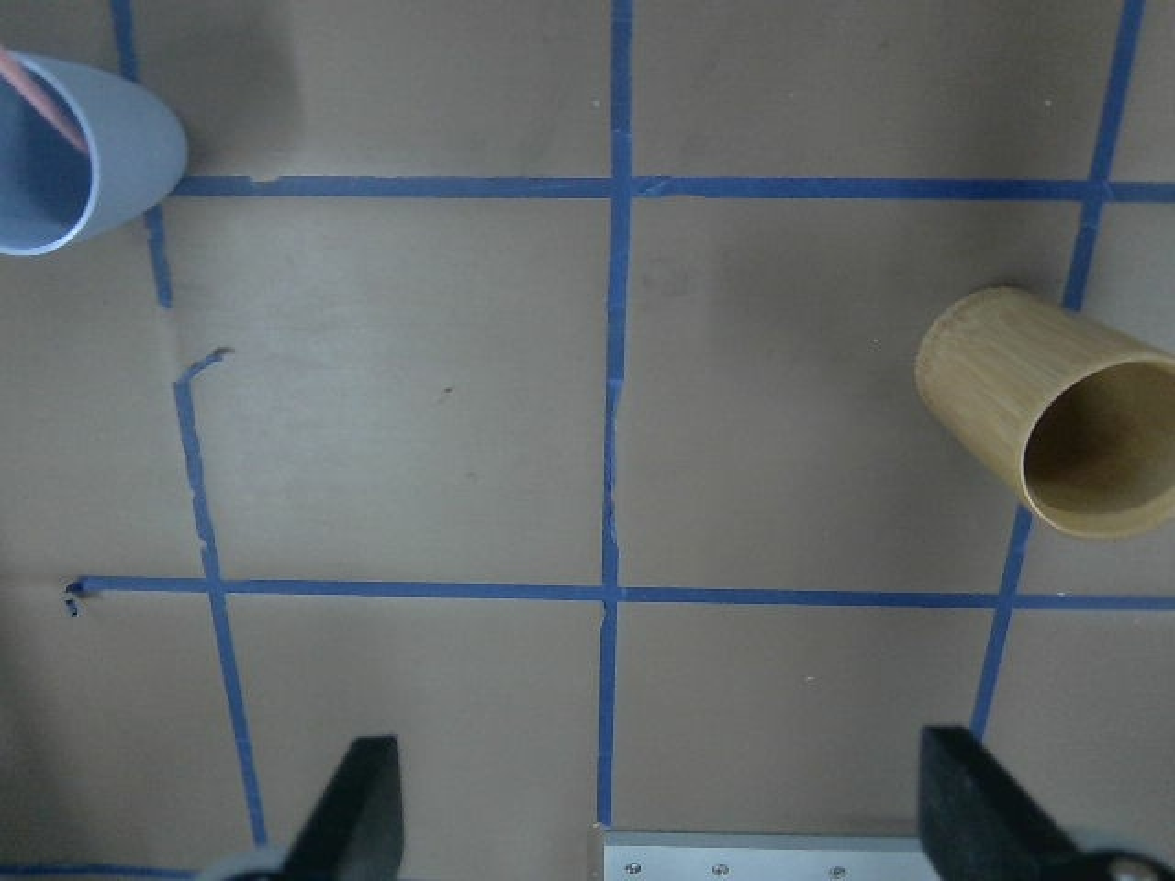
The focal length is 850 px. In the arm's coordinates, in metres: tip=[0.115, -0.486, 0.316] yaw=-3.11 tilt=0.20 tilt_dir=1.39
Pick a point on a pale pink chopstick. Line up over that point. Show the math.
Pale pink chopstick: at (13, 72)
Where the gripper would land: (636, 368)
Error right in the image ≈ -0.248 m
Error up in the image ≈ 0.149 m
Image right, in the arm's axes = (cos(yaw), sin(yaw)) = (cos(-3.11), sin(-3.11)) = (-1.000, -0.032)
Image up, in the arm's axes = (-sin(yaw), cos(yaw)) = (0.032, -1.000)
Move = error right * image right + error up * image up = -0.248 * (-1.000, -0.032) + 0.149 * (0.032, -1.000) = (0.253, -0.141) m
Target = tip + move = (0.115, -0.486) + (0.253, -0.141) = (0.368, -0.627) m
Length of the move = sqrt(0.253^2 + (-0.141)^2) = 0.290 m
Lined up before moving (within 0.02 m)? 0.290 >= 0.02, so no
